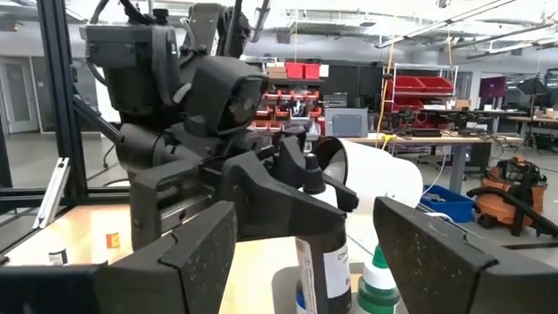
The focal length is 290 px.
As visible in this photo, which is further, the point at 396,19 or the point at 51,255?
the point at 396,19

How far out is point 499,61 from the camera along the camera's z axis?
485.6 cm

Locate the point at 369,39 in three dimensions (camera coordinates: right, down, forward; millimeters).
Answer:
(1534, -1993, 4854)

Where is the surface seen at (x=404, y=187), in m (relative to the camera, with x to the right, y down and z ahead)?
(0.178, 0.043, 0.403)

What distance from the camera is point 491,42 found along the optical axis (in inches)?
190.81

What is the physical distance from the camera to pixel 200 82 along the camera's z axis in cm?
20.0

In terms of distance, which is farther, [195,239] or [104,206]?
[104,206]

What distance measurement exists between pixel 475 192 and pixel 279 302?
111.68 inches

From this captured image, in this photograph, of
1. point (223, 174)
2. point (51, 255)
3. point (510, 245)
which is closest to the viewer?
point (223, 174)

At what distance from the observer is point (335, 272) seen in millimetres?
190

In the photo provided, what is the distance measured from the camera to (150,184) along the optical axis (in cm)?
13.9

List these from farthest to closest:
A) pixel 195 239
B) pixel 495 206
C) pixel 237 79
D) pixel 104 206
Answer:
pixel 495 206 > pixel 104 206 > pixel 237 79 > pixel 195 239

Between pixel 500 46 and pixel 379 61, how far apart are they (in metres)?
2.09

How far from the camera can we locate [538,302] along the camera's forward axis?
0.05 meters

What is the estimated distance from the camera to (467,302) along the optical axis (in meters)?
0.06

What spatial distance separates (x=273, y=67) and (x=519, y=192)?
7.363 feet

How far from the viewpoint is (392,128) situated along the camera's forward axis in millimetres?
2930

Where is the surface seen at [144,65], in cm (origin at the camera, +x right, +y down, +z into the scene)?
(-9.9, -6.7, 21.0)

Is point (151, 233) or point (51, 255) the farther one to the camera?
point (51, 255)

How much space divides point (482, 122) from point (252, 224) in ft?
13.51

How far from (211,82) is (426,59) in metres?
5.64

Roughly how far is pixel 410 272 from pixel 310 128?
2244 millimetres

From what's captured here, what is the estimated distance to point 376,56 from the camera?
4919 mm
